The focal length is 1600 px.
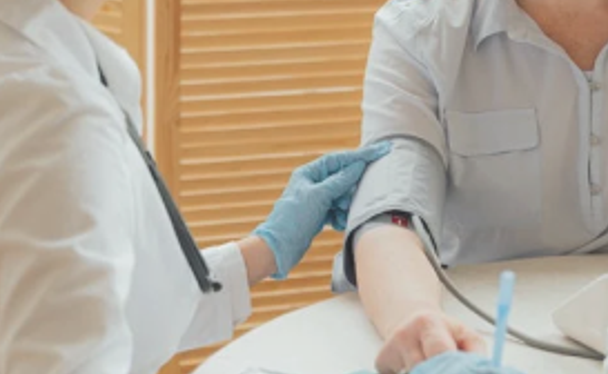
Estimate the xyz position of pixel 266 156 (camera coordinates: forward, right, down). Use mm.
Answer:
(2847, -67, -53)

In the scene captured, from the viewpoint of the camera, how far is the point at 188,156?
281cm

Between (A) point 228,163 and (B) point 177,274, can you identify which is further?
(A) point 228,163

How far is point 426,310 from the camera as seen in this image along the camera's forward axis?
156 cm

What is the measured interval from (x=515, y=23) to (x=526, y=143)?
155mm

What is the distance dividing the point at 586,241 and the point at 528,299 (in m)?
0.30

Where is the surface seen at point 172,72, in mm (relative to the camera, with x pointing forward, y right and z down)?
(2759, -225, -197)

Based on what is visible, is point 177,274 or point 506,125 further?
point 506,125

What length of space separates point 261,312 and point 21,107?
65.7 inches

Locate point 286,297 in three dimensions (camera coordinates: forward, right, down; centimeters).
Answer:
(292, -3, 20)

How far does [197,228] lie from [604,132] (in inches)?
39.7

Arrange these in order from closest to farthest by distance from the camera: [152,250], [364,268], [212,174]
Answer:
[152,250] → [364,268] → [212,174]

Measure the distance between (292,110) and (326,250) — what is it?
10.7 inches

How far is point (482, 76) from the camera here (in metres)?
2.05

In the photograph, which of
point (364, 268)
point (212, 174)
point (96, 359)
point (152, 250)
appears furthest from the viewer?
point (212, 174)

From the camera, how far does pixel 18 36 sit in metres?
1.32

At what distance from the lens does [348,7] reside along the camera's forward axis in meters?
2.84

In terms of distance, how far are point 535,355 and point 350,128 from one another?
133 centimetres

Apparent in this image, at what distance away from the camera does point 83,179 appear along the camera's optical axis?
1240 millimetres

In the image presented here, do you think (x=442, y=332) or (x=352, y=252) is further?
(x=352, y=252)

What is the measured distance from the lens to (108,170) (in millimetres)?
1269

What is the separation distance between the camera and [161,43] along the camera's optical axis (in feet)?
9.01

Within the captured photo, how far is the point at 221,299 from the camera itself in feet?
5.68
